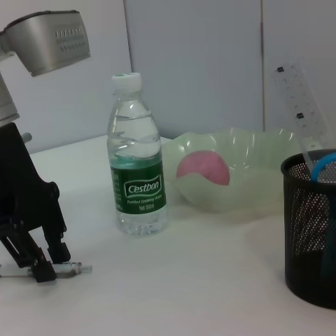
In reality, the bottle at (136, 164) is 0.058 m wide.
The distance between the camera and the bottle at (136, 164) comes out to 0.448 m.
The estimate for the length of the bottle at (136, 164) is 0.178 m.
